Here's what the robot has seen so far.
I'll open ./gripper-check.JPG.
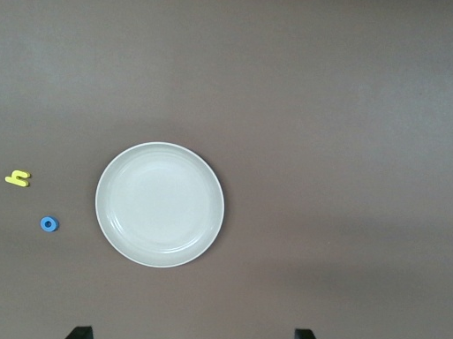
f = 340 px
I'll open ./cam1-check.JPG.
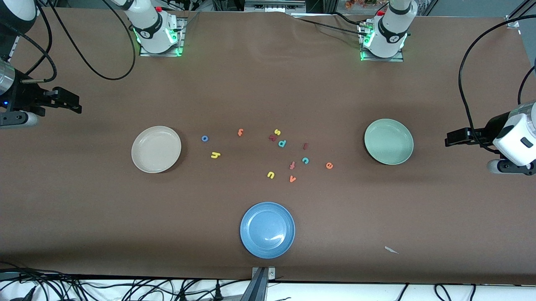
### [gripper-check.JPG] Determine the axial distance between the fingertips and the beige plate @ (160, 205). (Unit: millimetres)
Estimated 393 mm.

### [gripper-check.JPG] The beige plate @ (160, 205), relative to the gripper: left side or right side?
Left, I think.

